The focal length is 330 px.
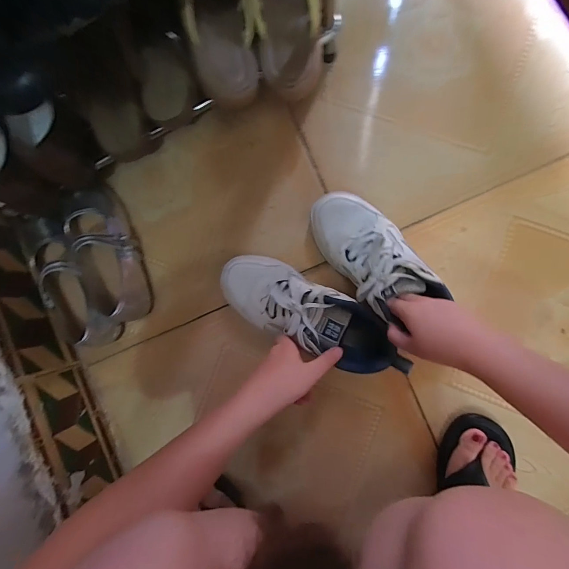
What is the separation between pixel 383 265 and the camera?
1.313ft

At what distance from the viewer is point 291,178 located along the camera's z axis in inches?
20.75

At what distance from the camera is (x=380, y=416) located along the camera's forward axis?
507 mm

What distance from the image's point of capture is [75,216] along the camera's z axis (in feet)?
1.721

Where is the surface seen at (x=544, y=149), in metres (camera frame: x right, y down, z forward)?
(0.391, -0.204, 0.475)

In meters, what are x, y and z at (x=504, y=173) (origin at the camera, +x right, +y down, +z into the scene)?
(0.336, -0.168, 0.483)

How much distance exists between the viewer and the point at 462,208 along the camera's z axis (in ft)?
1.629

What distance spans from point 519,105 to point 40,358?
812 mm

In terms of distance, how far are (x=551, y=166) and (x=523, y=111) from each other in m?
0.093

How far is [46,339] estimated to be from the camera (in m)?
0.520

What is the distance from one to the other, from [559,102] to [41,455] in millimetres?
889

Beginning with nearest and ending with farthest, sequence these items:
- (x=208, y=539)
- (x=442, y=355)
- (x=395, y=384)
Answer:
(x=208, y=539) → (x=442, y=355) → (x=395, y=384)

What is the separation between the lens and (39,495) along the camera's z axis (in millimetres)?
429

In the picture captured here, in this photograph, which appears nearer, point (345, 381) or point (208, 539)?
point (208, 539)

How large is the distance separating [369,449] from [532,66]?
63.1cm

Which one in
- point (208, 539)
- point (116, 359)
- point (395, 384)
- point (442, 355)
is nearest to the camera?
point (208, 539)

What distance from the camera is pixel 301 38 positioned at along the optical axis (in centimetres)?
42.9

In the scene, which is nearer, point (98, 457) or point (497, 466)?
point (497, 466)

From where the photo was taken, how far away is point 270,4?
1.474ft

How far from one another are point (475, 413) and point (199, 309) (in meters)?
0.478

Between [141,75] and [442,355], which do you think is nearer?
[442,355]

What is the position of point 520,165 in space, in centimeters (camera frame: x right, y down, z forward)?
(35.8, -18.1, 47.9)

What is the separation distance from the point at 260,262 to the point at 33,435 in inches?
14.95
